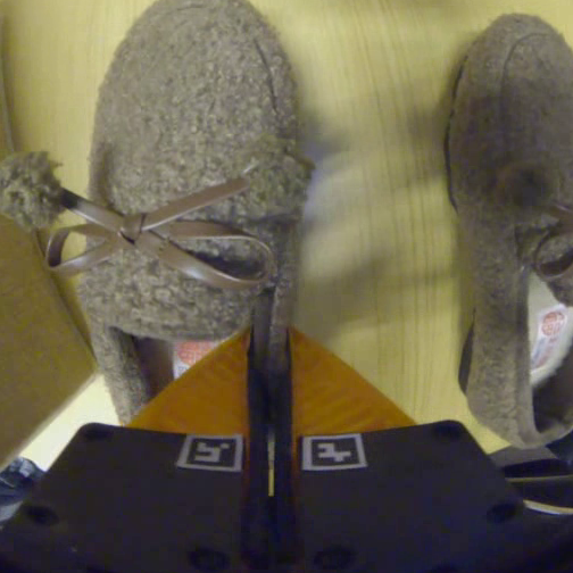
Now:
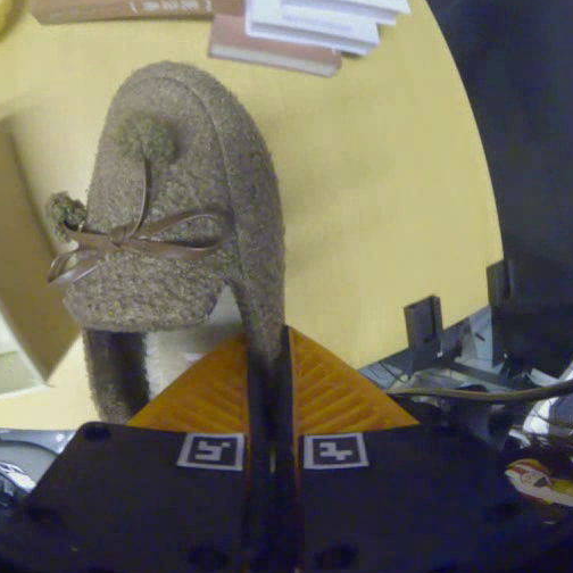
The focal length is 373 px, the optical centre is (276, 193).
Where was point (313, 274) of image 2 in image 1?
hidden
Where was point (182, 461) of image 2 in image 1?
on the gripper
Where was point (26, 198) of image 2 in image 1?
[8, 132]
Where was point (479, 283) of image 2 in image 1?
out of view
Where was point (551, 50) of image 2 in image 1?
out of view
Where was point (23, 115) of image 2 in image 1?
out of view
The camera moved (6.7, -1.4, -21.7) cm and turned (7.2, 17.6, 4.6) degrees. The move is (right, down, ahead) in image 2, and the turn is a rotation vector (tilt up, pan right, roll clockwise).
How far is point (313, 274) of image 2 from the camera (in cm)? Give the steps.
Same point in image 1: hidden, so can't triangulate
Depth ≈ 41.7 cm
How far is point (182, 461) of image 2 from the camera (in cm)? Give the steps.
Same point in image 1: it moves with the camera, so can't triangulate
Depth ≈ 5.6 cm
